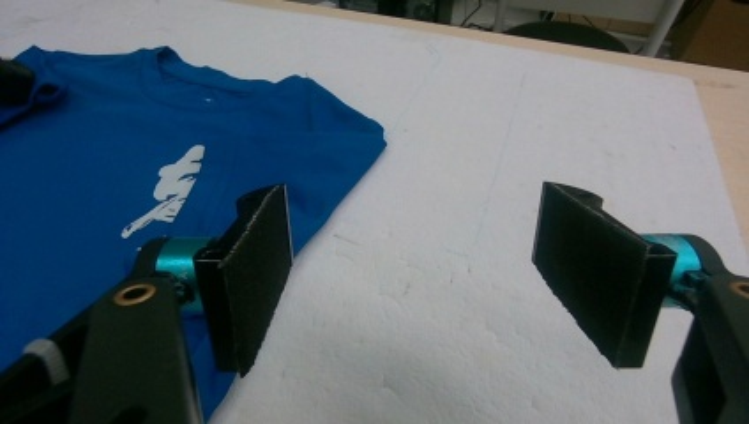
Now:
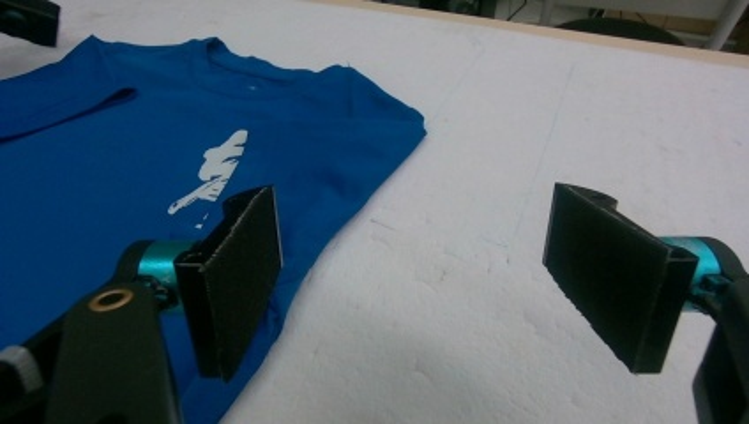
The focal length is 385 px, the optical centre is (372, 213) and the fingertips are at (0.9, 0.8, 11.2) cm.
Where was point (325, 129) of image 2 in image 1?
[285, 143]
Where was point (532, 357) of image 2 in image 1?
[494, 365]
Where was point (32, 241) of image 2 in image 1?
out of view
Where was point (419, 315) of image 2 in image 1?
[385, 330]
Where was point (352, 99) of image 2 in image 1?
[311, 111]
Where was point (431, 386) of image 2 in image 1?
[399, 400]
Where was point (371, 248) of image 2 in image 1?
[336, 264]
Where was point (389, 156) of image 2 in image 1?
[351, 169]
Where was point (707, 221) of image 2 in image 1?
[648, 223]
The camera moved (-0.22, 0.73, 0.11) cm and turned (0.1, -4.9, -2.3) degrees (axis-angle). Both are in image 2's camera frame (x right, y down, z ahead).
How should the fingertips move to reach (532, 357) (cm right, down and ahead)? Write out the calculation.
Match in image 1: (494, 365)
Lens distortion: small
Corrected for the turn = (494, 365) rotated by (-0.1, 4.9, 2.3) degrees = (525, 376)
Parallax in y = 376 − 357 = 19 px
Pixels from centre = 376 − 213 = 163 px
Depth = (focal length × move down − pixels from centre × move ahead) / parallax = (385 × 0.73 − 163 × 0.11) / 19 = (281.05 − 17.93) / 19 = 263.12 / 19 = 13.8 cm
Right of the camera = (x − centre x) × depth / focal length = (532 − 372) × 13.8 / 385 = 5.7 cm
Down from the camera = (y − centre y) × depth / focal length = (357 − 213) × 13.8 / 385 = 5.2 cm
From the fingertips = (right, down, depth) − fingertips = (5.7, 5.2, 13.8) − (0.9, 0.8, 11.2) = (4.8, 4.4, 2.6) cm
Between the fingers? no
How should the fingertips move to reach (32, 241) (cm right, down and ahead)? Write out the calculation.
Match in image 1: out of view, so can't triangulate
Estimated depth ≈ 18.7 cm
Right of the camera ≈ -16.7 cm
Down from the camera ≈ 1.4 cm
From the fingertips = (right, down, depth) − fingertips = (-16.7, 1.4, 18.7) − (0.9, 0.8, 11.2) = (-17.6, 0.6, 7.5) cm
Between the fingers? no
